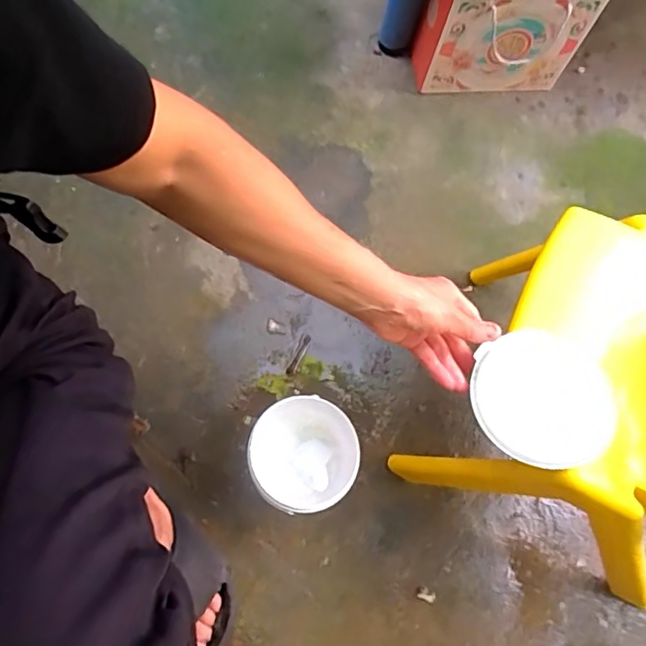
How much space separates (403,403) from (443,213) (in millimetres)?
327

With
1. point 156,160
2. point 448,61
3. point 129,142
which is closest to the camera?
point 129,142

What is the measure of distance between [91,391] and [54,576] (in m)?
0.15

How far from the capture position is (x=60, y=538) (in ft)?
0.99

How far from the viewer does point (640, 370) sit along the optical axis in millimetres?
623

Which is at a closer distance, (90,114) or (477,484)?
(90,114)

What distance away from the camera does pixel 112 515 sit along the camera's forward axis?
332 millimetres

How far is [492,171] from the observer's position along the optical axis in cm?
92.1

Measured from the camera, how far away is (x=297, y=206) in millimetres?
415

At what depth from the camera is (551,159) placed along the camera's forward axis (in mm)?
943

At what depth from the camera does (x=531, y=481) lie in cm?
53.3

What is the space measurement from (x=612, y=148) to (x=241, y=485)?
0.85 meters

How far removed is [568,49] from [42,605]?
40.24 inches

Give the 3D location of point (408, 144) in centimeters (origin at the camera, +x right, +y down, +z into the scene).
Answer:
(14.8, -31.0, 92.2)

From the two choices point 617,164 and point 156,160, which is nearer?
point 156,160

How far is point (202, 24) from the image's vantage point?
1.00m

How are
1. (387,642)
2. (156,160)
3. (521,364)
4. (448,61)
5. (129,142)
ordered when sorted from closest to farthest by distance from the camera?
(129,142) → (156,160) → (521,364) → (387,642) → (448,61)

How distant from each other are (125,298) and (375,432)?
40.5cm

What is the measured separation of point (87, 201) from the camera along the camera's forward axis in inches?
31.46

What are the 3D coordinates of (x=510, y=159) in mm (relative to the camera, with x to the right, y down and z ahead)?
(325, -285, 936)

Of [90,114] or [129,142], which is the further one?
[129,142]

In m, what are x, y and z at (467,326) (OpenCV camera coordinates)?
(0.129, 0.002, 0.489)

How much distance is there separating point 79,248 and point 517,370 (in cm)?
62.1
